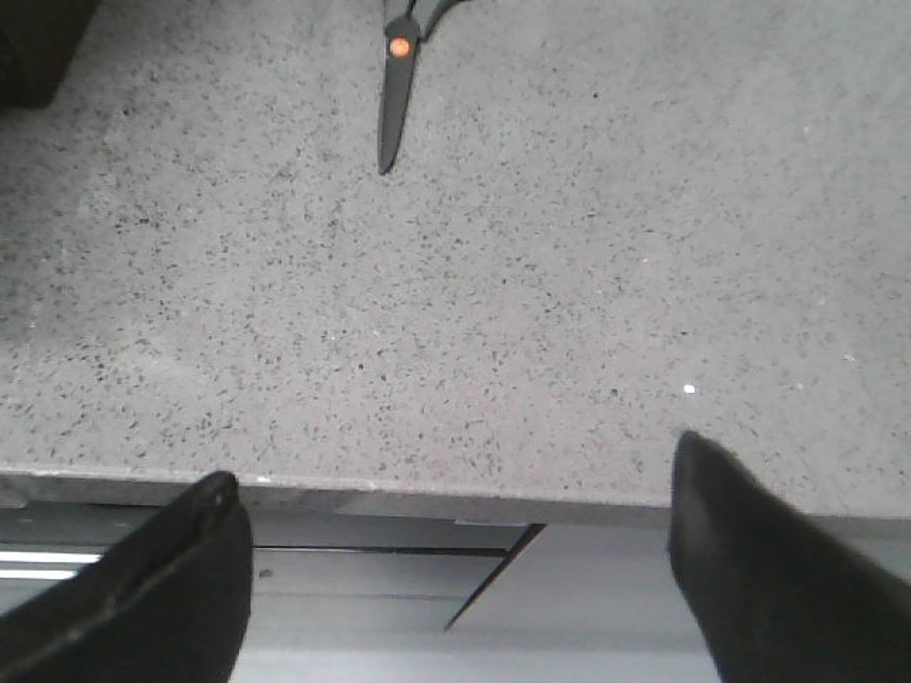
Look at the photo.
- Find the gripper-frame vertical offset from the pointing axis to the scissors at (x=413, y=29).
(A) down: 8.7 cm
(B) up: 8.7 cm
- B
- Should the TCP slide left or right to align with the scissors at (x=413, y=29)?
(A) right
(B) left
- B
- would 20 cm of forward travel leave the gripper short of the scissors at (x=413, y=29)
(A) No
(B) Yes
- B
